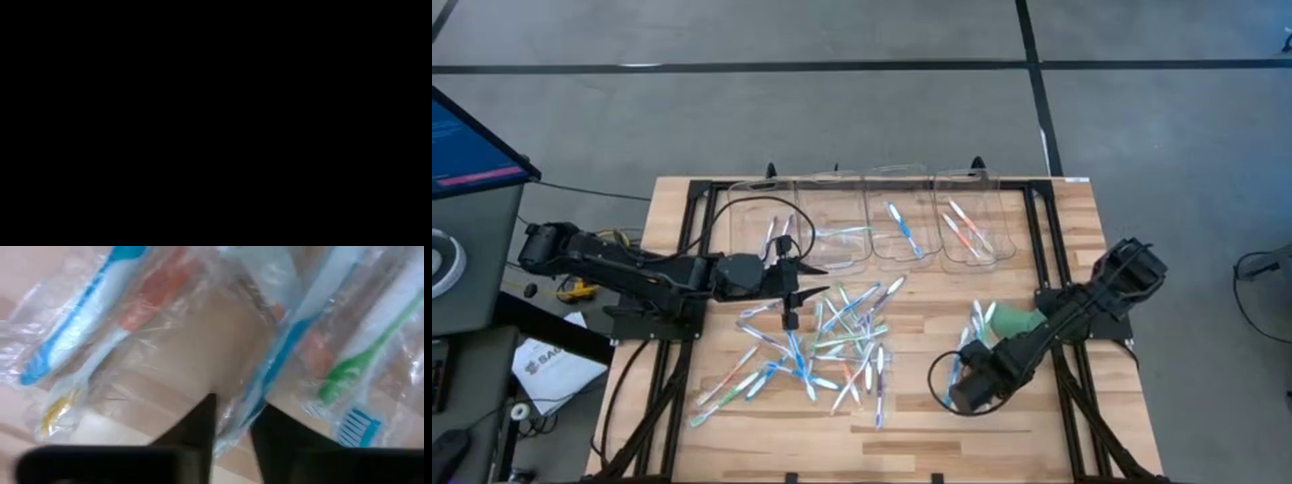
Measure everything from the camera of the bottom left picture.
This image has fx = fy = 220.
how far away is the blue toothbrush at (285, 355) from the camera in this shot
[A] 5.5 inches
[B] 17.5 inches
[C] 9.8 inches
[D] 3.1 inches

[D] 3.1 inches

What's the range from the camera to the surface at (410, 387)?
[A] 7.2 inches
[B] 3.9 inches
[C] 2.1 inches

[B] 3.9 inches

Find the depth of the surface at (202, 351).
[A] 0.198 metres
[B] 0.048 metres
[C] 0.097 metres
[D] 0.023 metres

[C] 0.097 metres

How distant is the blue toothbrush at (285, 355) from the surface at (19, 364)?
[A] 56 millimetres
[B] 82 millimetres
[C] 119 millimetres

[C] 119 millimetres

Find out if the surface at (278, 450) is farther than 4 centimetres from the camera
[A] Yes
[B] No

[A] Yes

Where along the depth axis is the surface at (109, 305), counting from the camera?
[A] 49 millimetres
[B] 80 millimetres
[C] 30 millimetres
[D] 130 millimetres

[B] 80 millimetres

